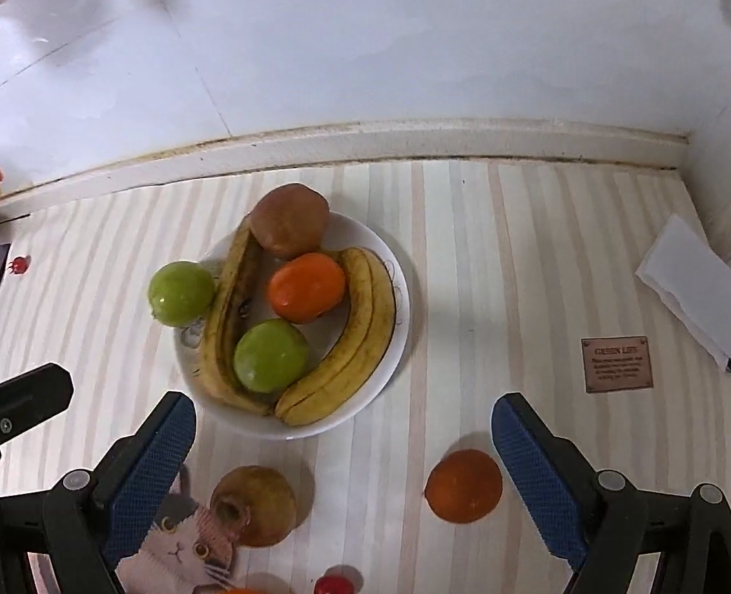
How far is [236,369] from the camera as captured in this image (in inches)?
11.61

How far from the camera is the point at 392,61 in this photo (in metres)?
0.318

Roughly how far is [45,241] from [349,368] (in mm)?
511

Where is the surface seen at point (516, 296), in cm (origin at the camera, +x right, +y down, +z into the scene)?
(13.6, 0.0, 34.1)

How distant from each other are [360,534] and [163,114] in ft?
1.492

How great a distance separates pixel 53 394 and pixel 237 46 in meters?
0.323

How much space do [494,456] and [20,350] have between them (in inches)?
22.52

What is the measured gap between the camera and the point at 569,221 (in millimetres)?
365

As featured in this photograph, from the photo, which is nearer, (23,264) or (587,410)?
(587,410)

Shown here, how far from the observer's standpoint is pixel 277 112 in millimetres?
377

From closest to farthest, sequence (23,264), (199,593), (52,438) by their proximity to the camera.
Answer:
(199,593), (52,438), (23,264)

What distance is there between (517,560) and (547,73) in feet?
1.401

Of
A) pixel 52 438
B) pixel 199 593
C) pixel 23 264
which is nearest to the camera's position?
pixel 199 593

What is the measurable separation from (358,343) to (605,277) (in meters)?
0.246

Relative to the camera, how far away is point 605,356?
307mm

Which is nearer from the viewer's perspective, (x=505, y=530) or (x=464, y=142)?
(x=505, y=530)

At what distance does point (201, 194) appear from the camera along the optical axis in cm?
43.7

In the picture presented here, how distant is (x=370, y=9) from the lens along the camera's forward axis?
266 mm

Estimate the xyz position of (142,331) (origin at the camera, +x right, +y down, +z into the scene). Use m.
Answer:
(-0.232, 0.038, 0.371)

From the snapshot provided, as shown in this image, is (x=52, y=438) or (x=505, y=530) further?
(x=52, y=438)

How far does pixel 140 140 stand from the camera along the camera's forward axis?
1.311 ft

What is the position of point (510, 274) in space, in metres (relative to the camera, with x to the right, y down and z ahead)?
(0.133, -0.020, 0.350)

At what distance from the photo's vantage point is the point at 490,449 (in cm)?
29.1
